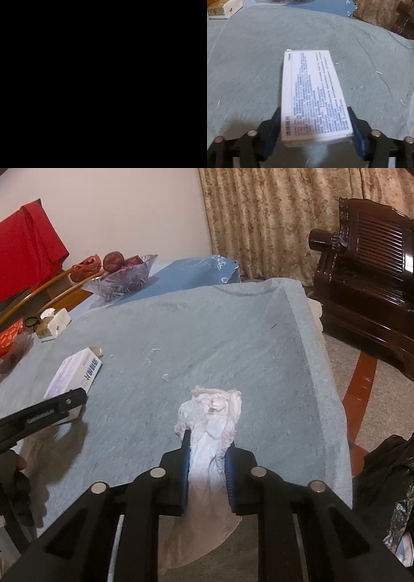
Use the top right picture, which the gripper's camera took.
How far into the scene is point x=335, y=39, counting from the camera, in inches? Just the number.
8.6

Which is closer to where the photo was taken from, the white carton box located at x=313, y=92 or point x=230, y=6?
white carton box located at x=313, y=92

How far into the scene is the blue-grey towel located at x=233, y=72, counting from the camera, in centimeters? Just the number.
15.3

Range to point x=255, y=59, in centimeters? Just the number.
17.1

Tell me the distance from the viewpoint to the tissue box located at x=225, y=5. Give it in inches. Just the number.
9.7

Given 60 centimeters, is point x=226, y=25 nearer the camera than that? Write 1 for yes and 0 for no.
1

